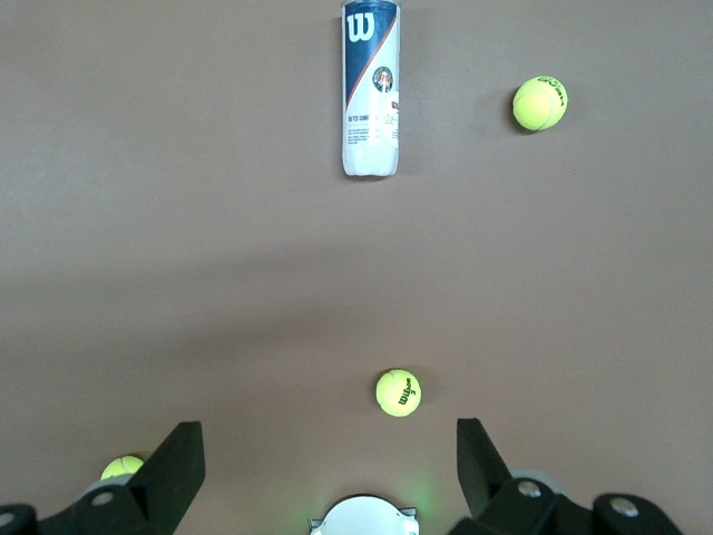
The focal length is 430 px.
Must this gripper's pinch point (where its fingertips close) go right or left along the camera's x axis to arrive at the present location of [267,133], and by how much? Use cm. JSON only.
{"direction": "left", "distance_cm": 11.6}

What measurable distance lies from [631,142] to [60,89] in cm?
79.1

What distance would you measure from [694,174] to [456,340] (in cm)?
41.3

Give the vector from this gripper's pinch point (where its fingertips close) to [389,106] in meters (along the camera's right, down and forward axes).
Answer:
(0.048, -0.263, 0.372)

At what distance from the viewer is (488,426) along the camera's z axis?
697 mm

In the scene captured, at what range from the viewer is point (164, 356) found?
2.200ft

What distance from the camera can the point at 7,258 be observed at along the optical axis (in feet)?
2.084

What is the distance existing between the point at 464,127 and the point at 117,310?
0.579 m

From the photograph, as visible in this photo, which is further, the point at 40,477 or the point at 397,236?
the point at 40,477

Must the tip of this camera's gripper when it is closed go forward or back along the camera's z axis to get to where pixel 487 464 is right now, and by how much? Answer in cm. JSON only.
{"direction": "back", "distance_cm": 4.6}

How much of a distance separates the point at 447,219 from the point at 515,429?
14.37 inches

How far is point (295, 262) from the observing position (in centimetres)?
63.8

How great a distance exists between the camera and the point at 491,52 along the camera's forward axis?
573 mm

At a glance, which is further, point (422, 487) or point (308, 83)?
point (422, 487)

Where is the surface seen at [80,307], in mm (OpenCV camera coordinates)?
(-425, 58, 653)

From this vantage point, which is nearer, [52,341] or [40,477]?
[52,341]

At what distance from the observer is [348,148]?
0.557 m

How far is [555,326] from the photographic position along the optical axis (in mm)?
659

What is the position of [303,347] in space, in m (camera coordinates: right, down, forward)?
(-0.086, 0.121, 0.668)

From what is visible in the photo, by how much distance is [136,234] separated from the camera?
0.629m

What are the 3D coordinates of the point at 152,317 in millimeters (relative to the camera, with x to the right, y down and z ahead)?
(-317, 73, 657)

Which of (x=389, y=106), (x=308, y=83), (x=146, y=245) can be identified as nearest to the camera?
(x=389, y=106)

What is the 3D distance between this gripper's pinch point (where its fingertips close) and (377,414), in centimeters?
55.8

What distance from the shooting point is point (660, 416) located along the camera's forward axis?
0.693 m

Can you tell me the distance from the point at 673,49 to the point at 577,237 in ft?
0.894

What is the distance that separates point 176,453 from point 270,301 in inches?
20.83

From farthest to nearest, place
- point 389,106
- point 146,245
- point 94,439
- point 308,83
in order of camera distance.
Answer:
point 94,439 > point 146,245 > point 308,83 > point 389,106
